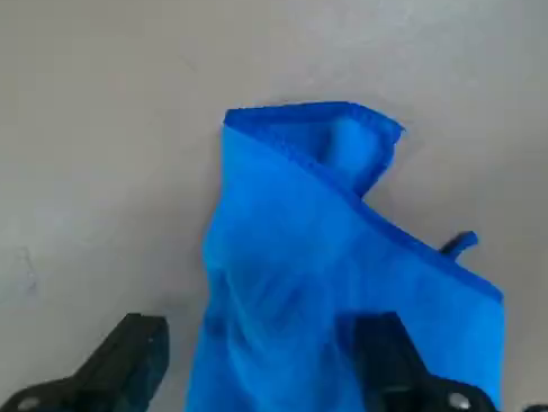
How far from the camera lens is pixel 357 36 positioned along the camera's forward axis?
18.4cm

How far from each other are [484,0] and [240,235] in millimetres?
144

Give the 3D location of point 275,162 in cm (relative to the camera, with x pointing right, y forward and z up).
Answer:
(0.1, 15.2, 1.5)

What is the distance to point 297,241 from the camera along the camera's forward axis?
6.23 inches

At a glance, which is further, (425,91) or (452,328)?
(425,91)

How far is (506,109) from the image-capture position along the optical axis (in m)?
0.184

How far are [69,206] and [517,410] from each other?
230 mm

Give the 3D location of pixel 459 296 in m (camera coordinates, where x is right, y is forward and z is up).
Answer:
(0.070, 0.163, -0.034)

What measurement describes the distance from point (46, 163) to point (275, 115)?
0.110 metres

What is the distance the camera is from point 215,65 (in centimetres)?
19.0

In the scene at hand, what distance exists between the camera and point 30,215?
205 millimetres

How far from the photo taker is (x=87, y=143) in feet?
0.651

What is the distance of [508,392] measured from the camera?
20.3 centimetres

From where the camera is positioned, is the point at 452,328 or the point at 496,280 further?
the point at 496,280

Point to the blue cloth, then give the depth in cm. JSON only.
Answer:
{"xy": [334, 283], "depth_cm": 16.0}

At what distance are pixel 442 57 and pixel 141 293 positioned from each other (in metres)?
0.173

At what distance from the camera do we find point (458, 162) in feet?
0.620
